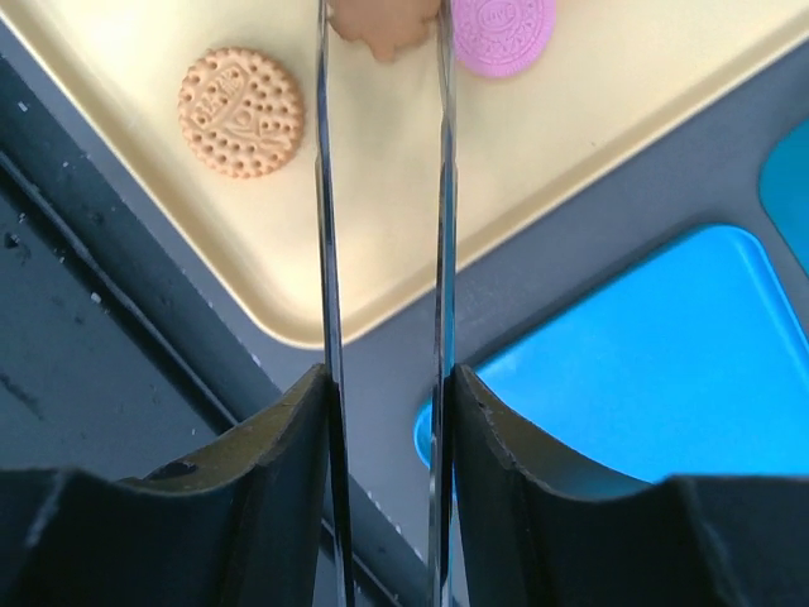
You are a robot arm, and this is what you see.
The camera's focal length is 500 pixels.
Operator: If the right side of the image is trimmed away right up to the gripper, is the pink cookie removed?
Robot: yes
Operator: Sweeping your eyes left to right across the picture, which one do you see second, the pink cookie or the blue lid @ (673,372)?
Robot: the blue lid
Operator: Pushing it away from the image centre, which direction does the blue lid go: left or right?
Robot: right
